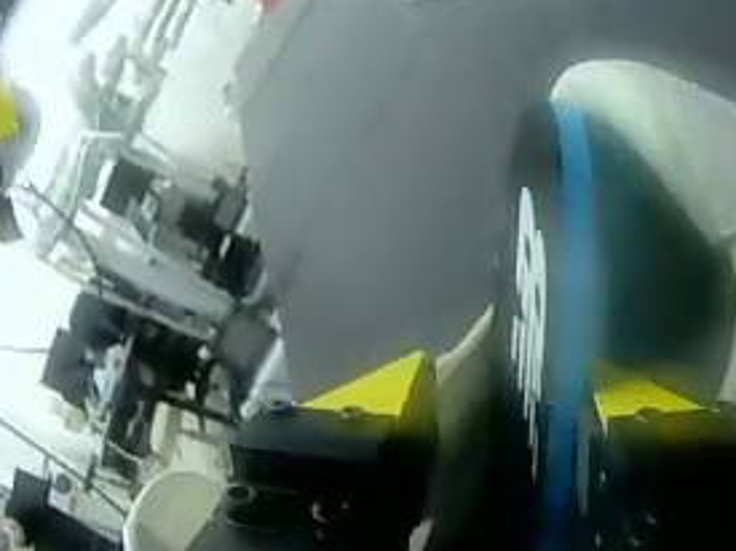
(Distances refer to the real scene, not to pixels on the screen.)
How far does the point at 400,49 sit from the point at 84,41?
1159 millimetres

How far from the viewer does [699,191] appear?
9.5 cm

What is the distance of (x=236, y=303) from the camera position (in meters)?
2.080

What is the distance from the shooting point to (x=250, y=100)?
168.9 cm

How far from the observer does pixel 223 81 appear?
13.793 feet

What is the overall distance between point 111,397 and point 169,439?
36.90 inches

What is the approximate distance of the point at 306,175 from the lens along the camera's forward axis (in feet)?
2.308

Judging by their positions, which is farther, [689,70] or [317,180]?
[317,180]

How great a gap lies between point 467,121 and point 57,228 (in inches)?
68.93

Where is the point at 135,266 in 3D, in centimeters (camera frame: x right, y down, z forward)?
(-90.9, 0.4, 207.7)

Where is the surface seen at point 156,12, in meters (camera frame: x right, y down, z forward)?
(-0.985, -1.064, 2.171)

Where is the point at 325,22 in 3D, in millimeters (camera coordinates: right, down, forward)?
(-110, -529, 1128)

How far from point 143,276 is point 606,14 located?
2087 millimetres

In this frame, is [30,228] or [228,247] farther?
[228,247]

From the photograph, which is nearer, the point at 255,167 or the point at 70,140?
the point at 255,167

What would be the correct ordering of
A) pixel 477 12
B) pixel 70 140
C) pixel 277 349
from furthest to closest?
1. pixel 277 349
2. pixel 70 140
3. pixel 477 12

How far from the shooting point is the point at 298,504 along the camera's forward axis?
0.263 ft

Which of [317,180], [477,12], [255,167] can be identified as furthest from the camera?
[255,167]

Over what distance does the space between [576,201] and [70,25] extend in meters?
1.629

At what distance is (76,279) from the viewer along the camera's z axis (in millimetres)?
1938

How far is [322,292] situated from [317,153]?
0.257m

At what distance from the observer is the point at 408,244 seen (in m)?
0.394

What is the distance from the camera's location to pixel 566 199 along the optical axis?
9.5 centimetres
